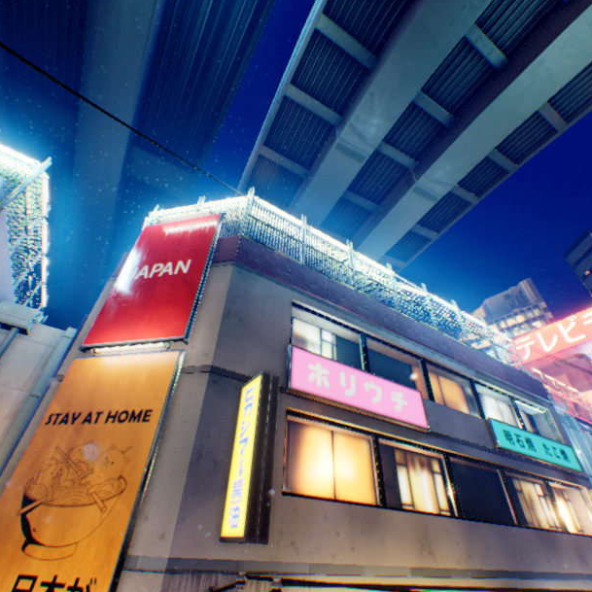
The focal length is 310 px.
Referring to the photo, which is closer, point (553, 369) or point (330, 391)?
point (330, 391)

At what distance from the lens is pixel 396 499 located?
7.79 metres

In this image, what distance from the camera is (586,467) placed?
16.3 m

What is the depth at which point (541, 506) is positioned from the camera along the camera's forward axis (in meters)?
11.0

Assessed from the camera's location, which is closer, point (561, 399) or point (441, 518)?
point (441, 518)

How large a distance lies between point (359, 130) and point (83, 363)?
15985mm

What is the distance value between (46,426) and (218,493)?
3684 millimetres

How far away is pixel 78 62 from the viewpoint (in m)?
16.6

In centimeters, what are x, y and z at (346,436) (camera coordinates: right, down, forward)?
(128, 361, 794)

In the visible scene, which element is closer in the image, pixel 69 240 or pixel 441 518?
pixel 441 518

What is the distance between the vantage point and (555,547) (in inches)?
365

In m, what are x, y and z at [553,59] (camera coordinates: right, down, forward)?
(11.19, -10.27, 13.84)

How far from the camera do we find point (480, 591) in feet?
22.9

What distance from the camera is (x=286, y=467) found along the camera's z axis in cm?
664

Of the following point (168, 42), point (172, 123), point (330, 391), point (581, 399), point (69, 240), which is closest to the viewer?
point (330, 391)

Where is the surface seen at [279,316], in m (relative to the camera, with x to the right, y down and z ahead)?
(-0.43, 0.53, 7.99)

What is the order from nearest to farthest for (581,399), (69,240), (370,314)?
(370,314), (69,240), (581,399)

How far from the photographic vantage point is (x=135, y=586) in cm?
421

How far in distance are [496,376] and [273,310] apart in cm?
1053

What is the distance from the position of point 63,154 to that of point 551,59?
2753cm

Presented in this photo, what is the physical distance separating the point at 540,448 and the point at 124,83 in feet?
81.5

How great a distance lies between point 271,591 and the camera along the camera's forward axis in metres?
3.26

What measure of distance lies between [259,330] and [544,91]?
1777 centimetres
